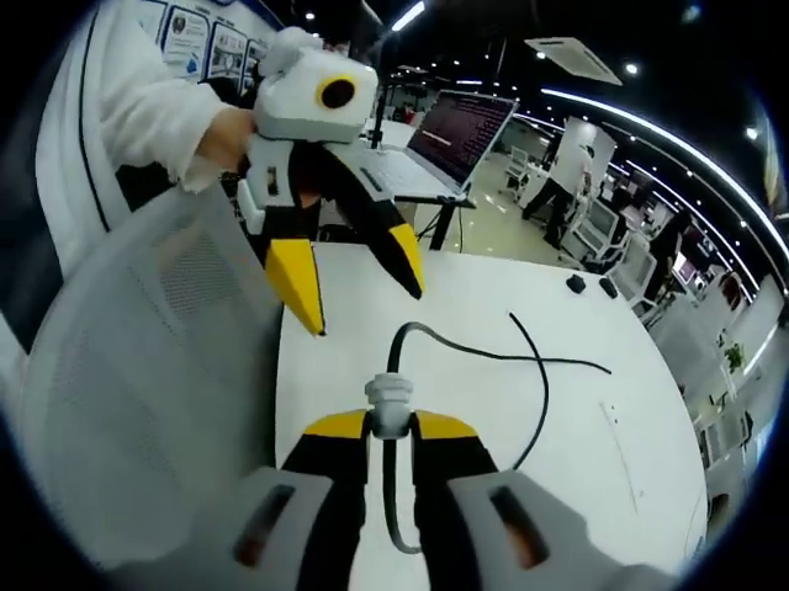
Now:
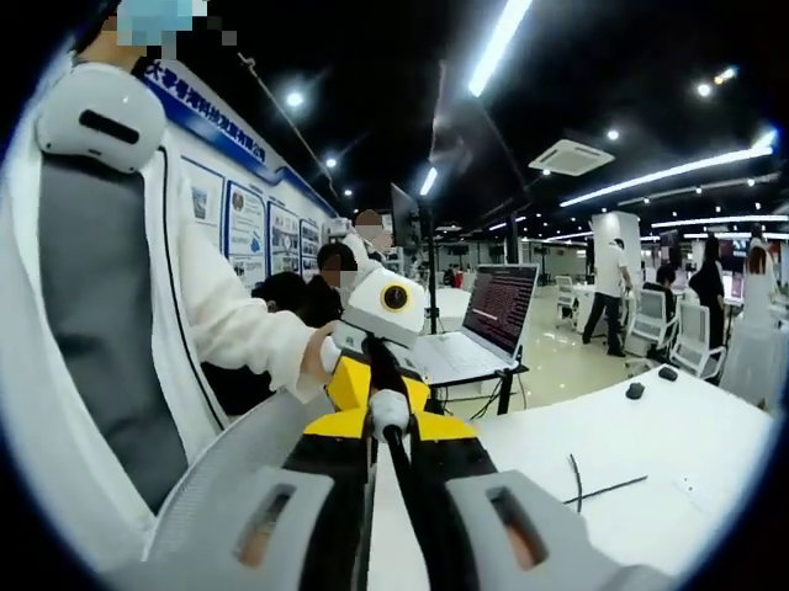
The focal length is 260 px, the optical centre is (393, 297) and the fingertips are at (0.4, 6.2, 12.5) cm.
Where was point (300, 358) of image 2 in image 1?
[199, 138]
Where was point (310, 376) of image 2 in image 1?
[208, 160]
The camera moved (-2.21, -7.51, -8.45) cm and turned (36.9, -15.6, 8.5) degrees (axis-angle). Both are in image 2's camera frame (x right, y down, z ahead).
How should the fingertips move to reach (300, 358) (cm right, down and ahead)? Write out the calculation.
Same point in image 1: (199, 138)
Lens distortion: too large to triangulate
Depth by eye: about 31.6 cm
Right of the camera: about -12.1 cm
Down from the camera: about 8.1 cm
Offset = (right, down, depth) - fingertips = (-12.1, 8.1, 31.6) - (0.4, 6.2, 12.5) = (-12.5, 1.9, 19.1) cm
Would closing now pinch that exact spot? no
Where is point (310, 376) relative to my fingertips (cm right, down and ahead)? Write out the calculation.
Same point in image 1: (208, 160)
Lens distortion: too large to triangulate
Depth by eye: about 31.7 cm
Right of the camera: about -10.9 cm
Down from the camera: about 10.4 cm
Offset = (right, down, depth) - fingertips = (-10.9, 10.4, 31.7) - (0.4, 6.2, 12.5) = (-11.3, 4.2, 19.2) cm
Would closing now pinch that exact spot? no
